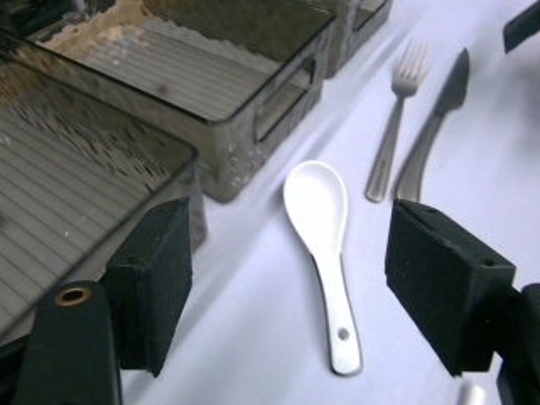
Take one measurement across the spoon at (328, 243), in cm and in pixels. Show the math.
Physical size ≈ 13.0 cm
Edge pixels: (305, 162), (360, 356)
Size in pixels = sqrt((360 - 305)^2 + (356 - 162)^2) = 202 px
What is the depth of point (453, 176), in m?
0.28
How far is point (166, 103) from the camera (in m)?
0.21
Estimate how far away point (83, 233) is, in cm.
24.8
